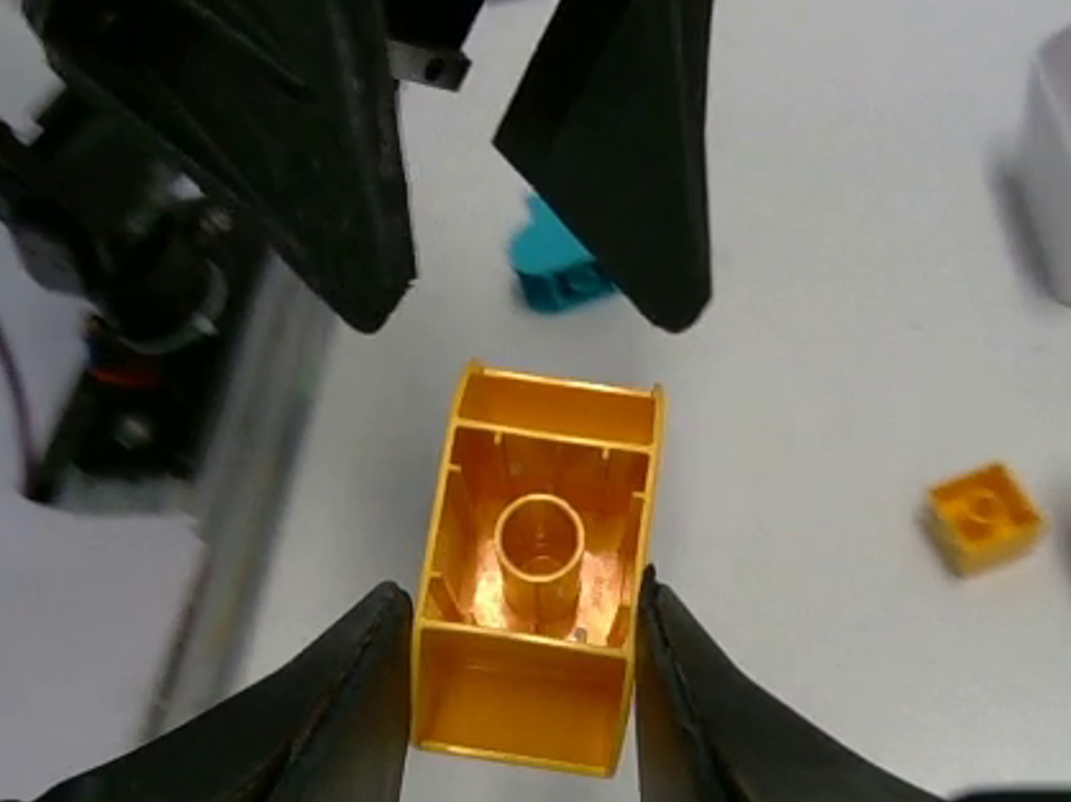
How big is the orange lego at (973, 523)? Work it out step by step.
True span ~ 3.7 cm
Edge pixels: (936, 542), (1026, 497)
Span in the image = sqrt((1026 - 936)**2 + (542 - 497)**2) = 101 px
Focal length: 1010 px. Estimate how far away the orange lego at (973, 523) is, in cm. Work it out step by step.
Distance = focal length * true span / span in the image = 1010 * 3.7 / 101 = 37.0 cm
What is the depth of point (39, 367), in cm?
58.2
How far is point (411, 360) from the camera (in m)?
0.519
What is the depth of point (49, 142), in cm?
42.9
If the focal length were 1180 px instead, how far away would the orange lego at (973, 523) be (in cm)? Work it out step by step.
Distance = focal length * true span / span in the image = 1180 * 3.7 / 101 = 43.2 cm
